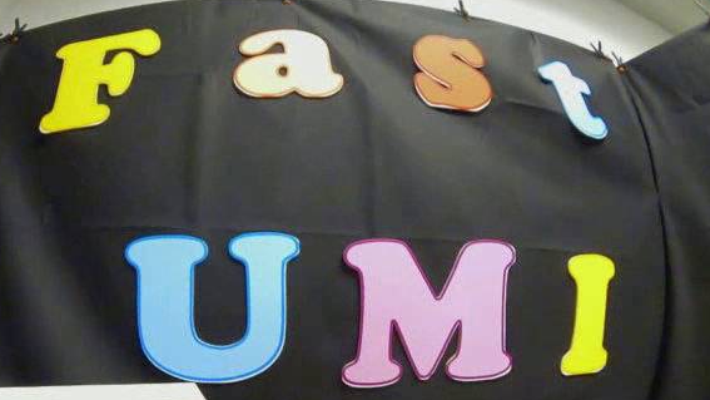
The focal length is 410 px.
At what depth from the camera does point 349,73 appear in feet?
2.900

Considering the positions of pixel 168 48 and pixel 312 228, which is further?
pixel 168 48

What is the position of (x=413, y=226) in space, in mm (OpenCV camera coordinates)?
(114, 53, 772)

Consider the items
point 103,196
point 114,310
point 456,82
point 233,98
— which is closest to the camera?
point 114,310

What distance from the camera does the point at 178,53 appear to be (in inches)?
32.85

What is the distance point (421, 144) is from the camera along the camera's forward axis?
0.831 m

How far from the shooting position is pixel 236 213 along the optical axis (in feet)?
2.380

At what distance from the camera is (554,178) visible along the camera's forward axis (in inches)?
33.52

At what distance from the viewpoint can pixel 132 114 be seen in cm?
75.6

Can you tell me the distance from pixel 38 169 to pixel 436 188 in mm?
844

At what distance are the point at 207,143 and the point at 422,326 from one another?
1.897ft

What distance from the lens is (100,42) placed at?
2.668ft

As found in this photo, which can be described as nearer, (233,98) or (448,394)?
(448,394)

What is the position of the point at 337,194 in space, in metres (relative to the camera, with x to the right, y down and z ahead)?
(-0.033, -0.011, 0.776)

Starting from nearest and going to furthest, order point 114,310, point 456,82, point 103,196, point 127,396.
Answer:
1. point 127,396
2. point 114,310
3. point 103,196
4. point 456,82

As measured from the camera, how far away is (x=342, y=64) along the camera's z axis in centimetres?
89.0

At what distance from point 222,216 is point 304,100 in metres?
0.336

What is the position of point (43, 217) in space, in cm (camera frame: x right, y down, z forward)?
(-62.8, 1.1, 64.0)

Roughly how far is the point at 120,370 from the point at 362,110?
0.773 m

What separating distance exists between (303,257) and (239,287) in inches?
5.23

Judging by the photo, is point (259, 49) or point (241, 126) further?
point (259, 49)

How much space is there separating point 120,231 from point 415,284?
1.882 feet

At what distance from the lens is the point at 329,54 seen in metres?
0.898
